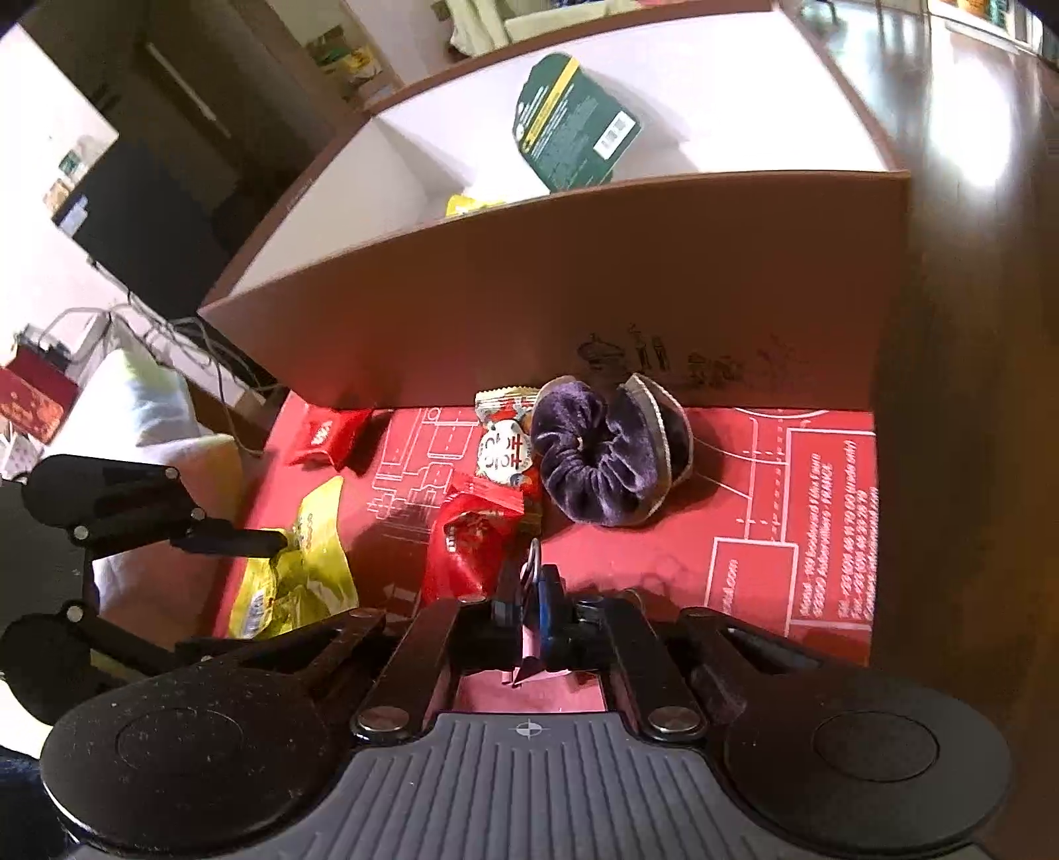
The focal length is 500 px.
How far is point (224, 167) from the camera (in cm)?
312.4
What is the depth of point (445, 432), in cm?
27.4
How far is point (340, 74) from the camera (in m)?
2.255
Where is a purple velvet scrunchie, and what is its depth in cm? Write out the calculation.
Pixel: (594, 446)
Endpoints: (577, 380), (612, 525)
Size in the image = sqrt((612 - 577)^2 + (525 - 380)^2) = 149 px
Real size ≈ 6.2 cm
Depth = focal length * real size / size in the image = 500 * 6.2 / 149 = 20.8 cm
